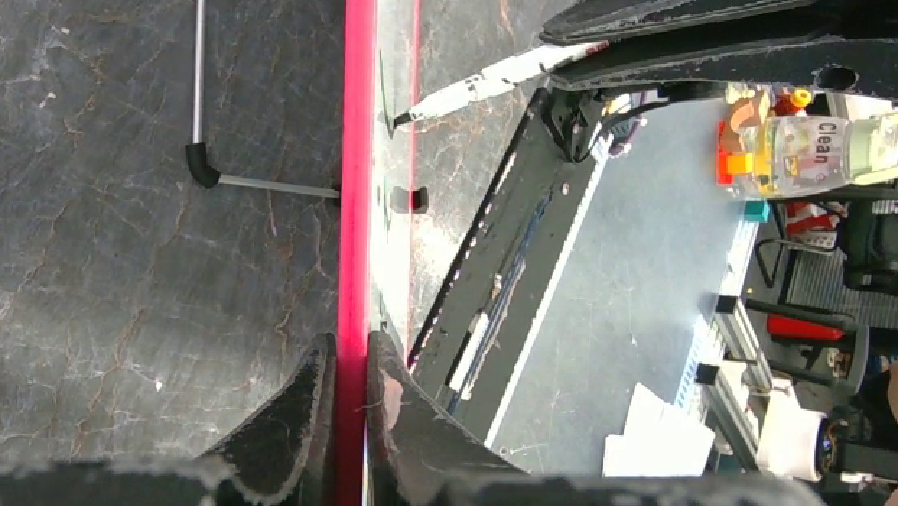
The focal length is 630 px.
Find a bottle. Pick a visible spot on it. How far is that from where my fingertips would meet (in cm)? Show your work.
Where the fingertips would meet: at (350, 348), depth ≈ 14.9 cm
Bottle: at (819, 152), depth ≈ 84.9 cm
Forward = object depth - fingertip depth = 84.9 - 14.9 = 70.0 cm
Right of the fingertips ≈ 63.5 cm
Down from the fingertips ≈ -18.1 cm
Distance = √(forward² + right² + down²) = √(70.0² + 63.5² + (-18.1)²) = 96.2 cm
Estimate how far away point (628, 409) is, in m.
0.708
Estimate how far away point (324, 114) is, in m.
0.394
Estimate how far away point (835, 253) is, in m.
3.570
